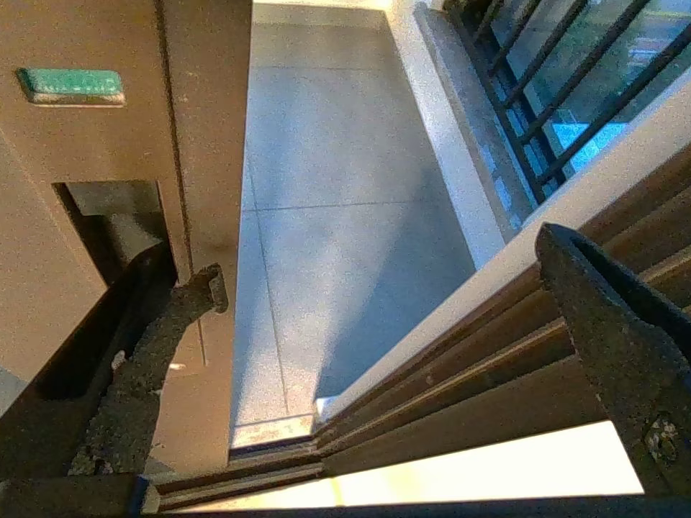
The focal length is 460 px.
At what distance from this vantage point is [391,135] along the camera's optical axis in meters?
1.64

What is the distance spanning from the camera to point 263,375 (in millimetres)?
1202

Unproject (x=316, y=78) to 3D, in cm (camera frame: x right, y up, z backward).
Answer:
(-10.4, 65.1, -167.4)

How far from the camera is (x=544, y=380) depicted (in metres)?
0.35

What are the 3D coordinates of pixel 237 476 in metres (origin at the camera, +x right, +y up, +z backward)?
(-0.245, -0.495, -1.044)

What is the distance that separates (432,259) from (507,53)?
0.64 meters

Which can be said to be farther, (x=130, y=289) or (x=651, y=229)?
(x=651, y=229)

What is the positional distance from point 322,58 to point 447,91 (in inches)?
20.76

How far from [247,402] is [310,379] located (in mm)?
173

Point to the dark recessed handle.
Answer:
[111, 216]

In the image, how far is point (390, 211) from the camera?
4.939 feet

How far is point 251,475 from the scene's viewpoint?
1.06 metres

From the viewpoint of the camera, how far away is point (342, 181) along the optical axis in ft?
4.96

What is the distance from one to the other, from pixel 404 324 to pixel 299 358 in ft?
1.06

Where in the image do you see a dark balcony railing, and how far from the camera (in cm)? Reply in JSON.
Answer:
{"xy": [543, 94], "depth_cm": 127.6}

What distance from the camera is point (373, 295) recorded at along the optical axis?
1369 millimetres

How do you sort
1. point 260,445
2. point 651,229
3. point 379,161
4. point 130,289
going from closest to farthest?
point 130,289 → point 651,229 → point 260,445 → point 379,161

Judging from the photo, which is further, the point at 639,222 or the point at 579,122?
the point at 579,122

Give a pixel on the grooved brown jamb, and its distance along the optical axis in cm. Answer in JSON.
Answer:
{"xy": [515, 375], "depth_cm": 39.1}

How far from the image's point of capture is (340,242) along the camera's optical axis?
1418mm
